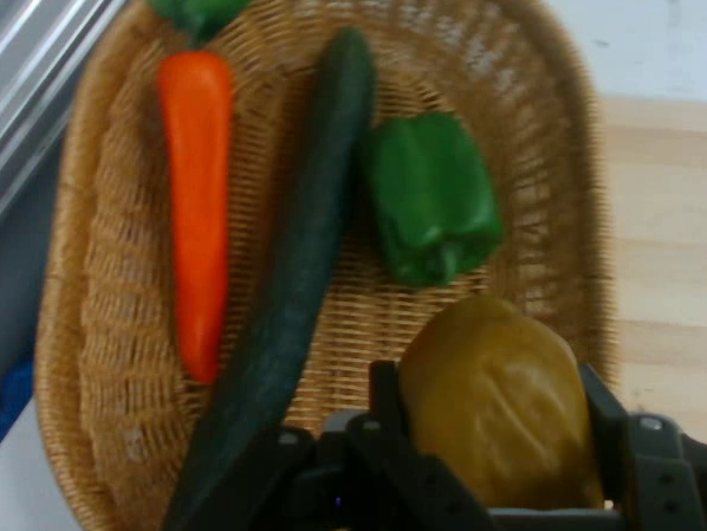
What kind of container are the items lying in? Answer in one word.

Basket

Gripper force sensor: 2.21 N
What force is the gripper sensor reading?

The gripper force sensor reads 2.21 N.

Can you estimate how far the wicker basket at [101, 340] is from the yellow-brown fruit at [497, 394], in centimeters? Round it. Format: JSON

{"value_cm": 26}

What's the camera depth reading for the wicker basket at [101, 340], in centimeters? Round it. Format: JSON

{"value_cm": 36}

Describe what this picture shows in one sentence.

A black gripper is at a yellow-brown, rounded item over a woven basket that also holds a long orange item, a cucumber and a green bell pepper.

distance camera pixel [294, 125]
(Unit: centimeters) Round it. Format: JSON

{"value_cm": 42}

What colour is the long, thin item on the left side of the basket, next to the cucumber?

It is bright orange.

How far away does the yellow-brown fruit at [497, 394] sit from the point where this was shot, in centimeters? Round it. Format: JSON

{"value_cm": 15}

